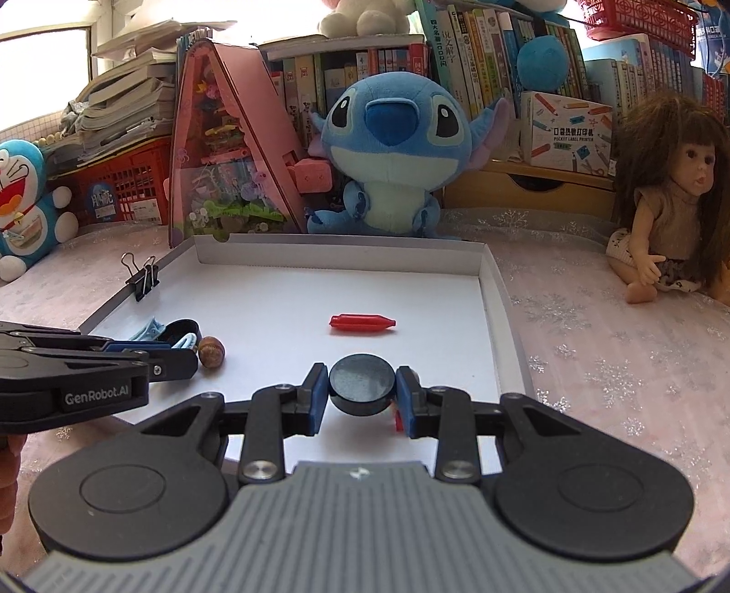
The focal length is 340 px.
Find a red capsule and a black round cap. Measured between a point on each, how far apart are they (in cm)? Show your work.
Red capsule: at (363, 323), depth ~ 23.4 cm
Black round cap: at (363, 383), depth ~ 13.2 cm
Offset in the image plane ~ 1.5 cm
Depth offset = 23.4 - 13.2 = 10.2 cm
Total distance = sqrt(offset in the image plane**2 + depth offset**2) = sqrt(1.5**2 + 10.2**2) = 10.3 cm
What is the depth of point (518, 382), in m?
0.161
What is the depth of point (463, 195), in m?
0.381
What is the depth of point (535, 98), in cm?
31.5
